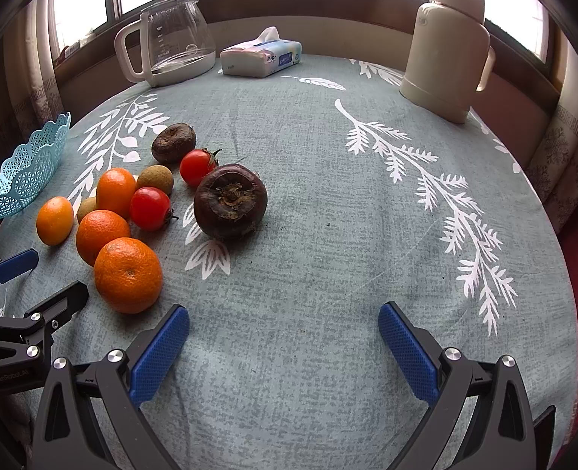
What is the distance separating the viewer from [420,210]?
0.483ft

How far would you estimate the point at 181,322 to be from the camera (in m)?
0.097

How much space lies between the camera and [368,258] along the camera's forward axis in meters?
0.127

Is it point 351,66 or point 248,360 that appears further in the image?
point 351,66

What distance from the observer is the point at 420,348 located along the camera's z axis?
0.071 m

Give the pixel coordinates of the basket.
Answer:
(25, 172)

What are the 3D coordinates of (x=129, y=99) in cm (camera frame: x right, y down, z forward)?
(-29.2, -25.3, 29.9)

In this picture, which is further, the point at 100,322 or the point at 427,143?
the point at 427,143

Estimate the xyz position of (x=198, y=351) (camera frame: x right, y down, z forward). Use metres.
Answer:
(-0.044, 0.056, 0.096)

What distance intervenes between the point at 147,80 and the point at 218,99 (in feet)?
0.812

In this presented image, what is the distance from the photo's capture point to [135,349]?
6.6 cm

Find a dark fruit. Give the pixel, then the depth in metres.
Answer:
(230, 200), 0.124 metres

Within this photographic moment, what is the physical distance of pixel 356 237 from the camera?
5.33 inches

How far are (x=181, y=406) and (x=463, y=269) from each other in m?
0.181

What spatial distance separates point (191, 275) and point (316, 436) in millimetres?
106

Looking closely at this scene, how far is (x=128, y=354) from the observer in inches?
2.47

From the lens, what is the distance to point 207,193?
0.399 ft

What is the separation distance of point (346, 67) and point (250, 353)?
0.475 meters
